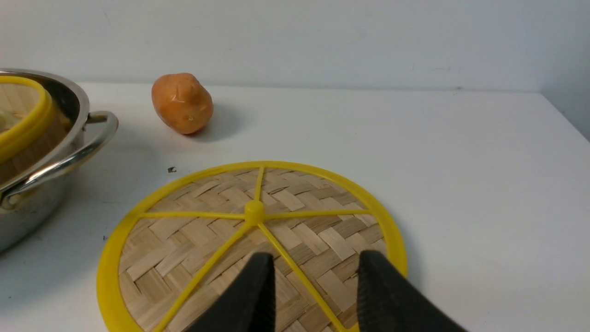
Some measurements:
What's the minimum gripper opening that fits around the orange potato-like toy?
=> approx. 7.2 centimetres
The orange potato-like toy — depth?
=> approx. 43.3 centimetres
What's the z-distance of the lid @ (279, 208) from the camera?
=> approx. 33.7 centimetres
